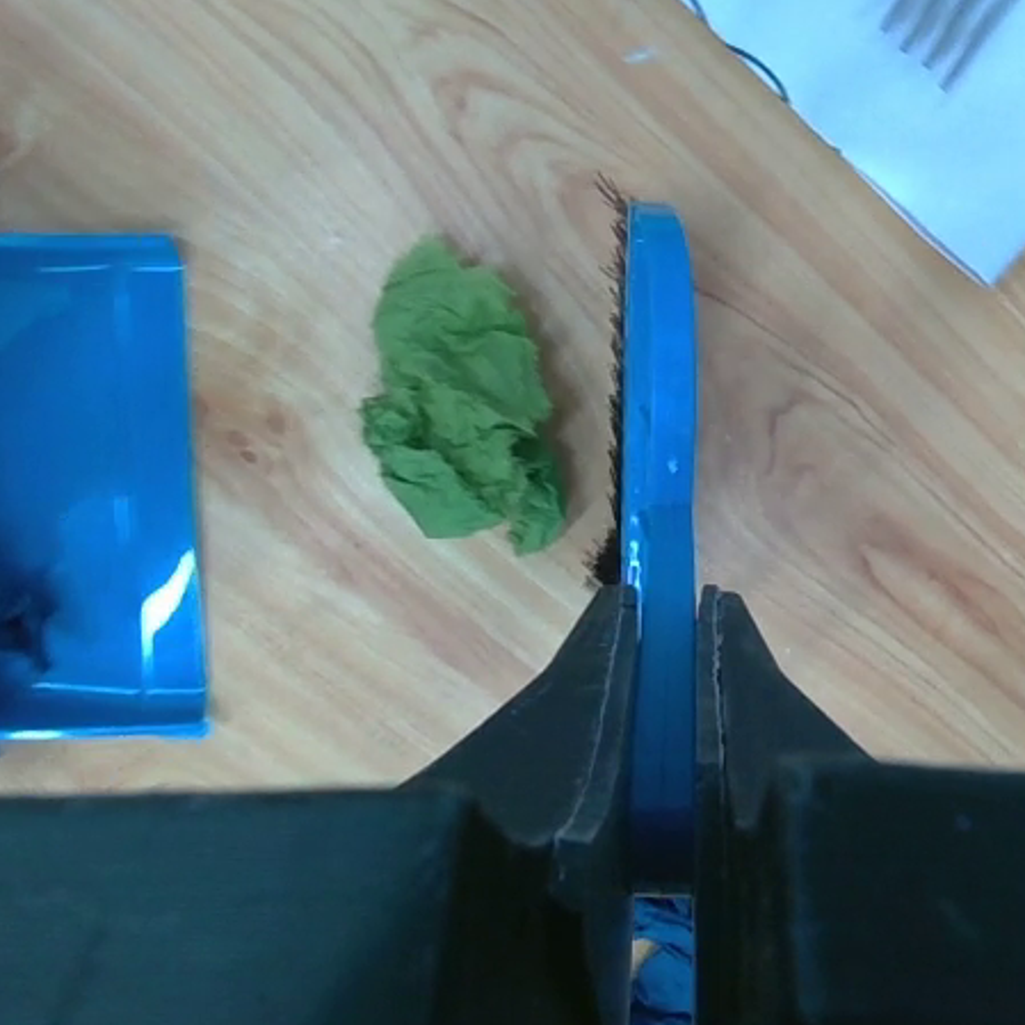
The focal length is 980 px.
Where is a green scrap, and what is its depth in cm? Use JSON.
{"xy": [464, 421], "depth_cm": 23.6}
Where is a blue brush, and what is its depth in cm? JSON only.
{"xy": [656, 409], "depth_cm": 13.4}
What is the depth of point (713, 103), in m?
0.241
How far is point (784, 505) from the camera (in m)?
0.263
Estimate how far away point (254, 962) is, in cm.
3.1
